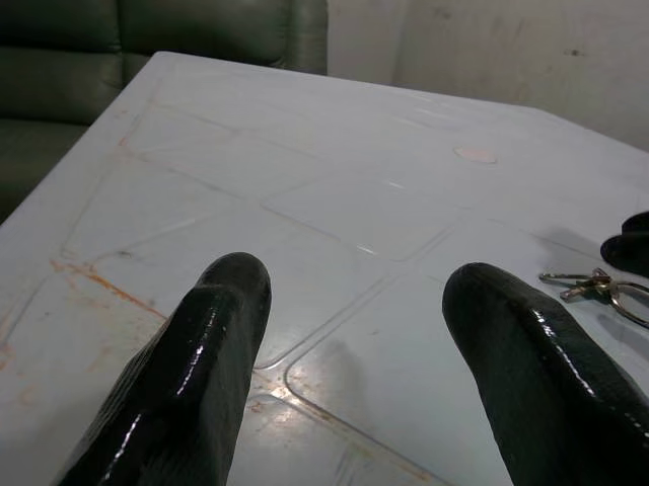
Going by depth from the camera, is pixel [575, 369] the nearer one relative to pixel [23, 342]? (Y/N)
Y
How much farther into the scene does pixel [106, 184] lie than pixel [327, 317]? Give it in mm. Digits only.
78
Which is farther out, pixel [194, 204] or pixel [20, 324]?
pixel [194, 204]
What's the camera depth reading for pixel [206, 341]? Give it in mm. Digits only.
65
